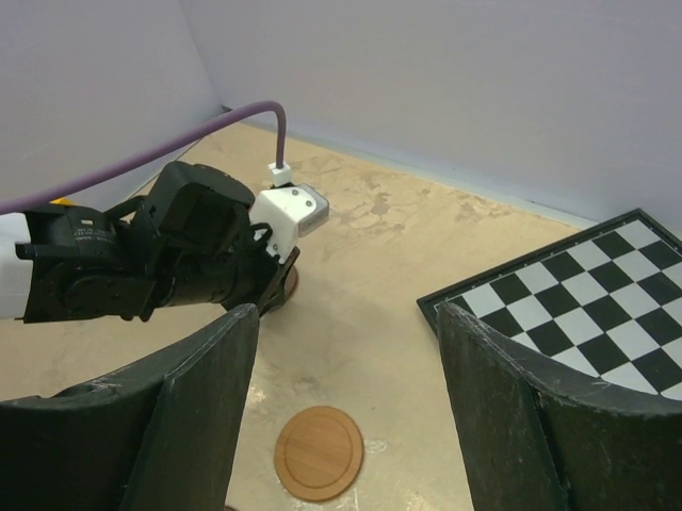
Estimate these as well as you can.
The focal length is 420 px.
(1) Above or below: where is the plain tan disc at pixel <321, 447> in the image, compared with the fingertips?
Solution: The plain tan disc at pixel <321, 447> appears below the fingertips in the image.
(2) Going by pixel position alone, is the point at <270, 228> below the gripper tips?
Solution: No.
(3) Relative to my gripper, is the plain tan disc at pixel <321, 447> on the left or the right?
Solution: To line up with the plain tan disc at pixel <321, 447>, the gripper must shift left.
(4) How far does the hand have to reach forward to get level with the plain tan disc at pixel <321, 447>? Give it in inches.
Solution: The gripper's remaining advance to be level with the plain tan disc at pixel <321, 447> is 1.7 inches.
